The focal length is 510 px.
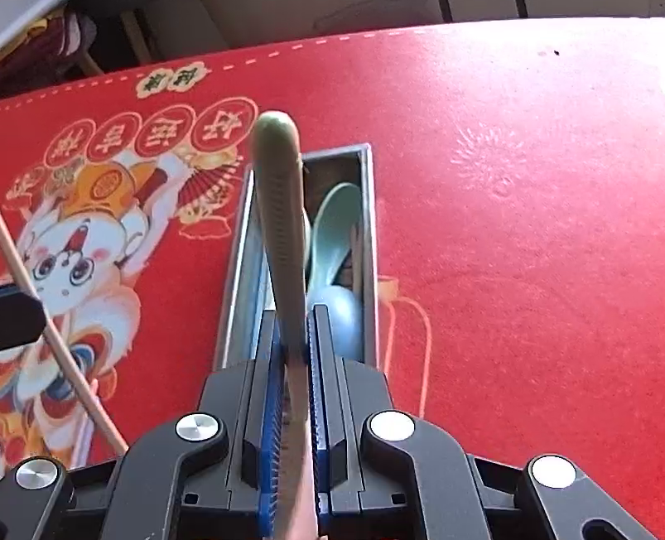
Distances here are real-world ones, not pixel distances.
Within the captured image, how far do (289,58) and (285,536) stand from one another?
475mm

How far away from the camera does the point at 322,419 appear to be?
0.286ft

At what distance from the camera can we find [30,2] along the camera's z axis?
82.3 cm

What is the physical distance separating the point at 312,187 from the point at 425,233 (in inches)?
3.71

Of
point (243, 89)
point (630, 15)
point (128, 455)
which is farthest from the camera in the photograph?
point (630, 15)

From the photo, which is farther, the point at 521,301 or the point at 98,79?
the point at 98,79

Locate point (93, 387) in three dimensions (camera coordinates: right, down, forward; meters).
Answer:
(-0.176, 0.092, 0.349)

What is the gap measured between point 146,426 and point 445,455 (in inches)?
11.77

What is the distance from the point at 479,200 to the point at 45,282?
38.6 cm

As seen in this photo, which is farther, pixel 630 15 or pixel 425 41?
pixel 630 15

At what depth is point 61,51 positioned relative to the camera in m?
0.834

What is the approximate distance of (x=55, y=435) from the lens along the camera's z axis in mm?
334

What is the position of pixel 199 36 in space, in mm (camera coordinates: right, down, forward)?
(-364, -640, 1270)

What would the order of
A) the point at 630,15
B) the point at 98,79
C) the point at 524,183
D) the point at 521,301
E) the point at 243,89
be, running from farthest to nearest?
the point at 630,15 > the point at 98,79 > the point at 243,89 > the point at 524,183 > the point at 521,301

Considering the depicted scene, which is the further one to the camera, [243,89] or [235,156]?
[243,89]

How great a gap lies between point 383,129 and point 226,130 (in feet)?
0.526

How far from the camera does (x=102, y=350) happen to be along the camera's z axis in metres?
0.370

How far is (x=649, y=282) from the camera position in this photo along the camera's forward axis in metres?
0.296

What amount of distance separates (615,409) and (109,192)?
18.66 inches

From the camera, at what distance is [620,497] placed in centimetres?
23.2

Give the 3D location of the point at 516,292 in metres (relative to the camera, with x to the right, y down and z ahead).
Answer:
(0.120, 0.017, 0.320)

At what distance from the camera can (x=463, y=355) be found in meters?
0.306

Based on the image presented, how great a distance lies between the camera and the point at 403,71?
474 millimetres
